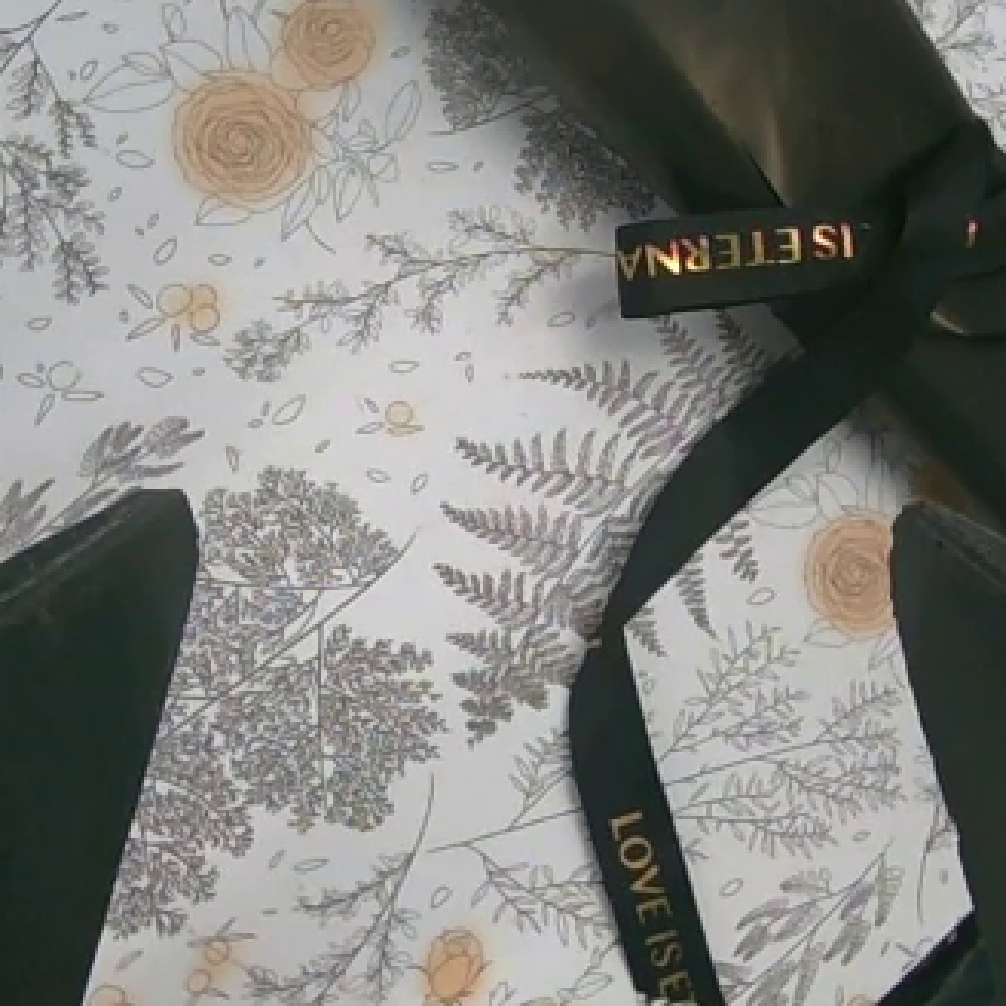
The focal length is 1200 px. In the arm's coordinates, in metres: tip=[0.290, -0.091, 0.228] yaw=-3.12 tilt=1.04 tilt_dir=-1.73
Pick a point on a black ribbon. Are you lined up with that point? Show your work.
Black ribbon: at (955, 230)
Going straight down, the gripper lands at: (341, 532)
Error right in the picture ≈ 0.164 m
Error up in the picture ≈ 0.084 m
Picture right, in the arm's axes = (cos(yaw), sin(yaw)) = (cos(-3.12), sin(-3.12)) = (-1.000, -0.022)
Picture up, in the arm's axes = (-sin(yaw), cos(yaw)) = (0.022, -1.000)
Move = error right * picture right + error up * picture up = 0.164 * (-1.000, -0.022) + 0.084 * (0.022, -1.000) = (-0.162, -0.088) m
New position = tip + move = (0.290, -0.091) + (-0.162, -0.088) = (0.128, -0.179) m
Distance to move = sqrt((-0.162)^2 + (-0.088)^2) = 0.184 m
Lined up (within 0.02 m)? 0.184 >= 0.02, so no
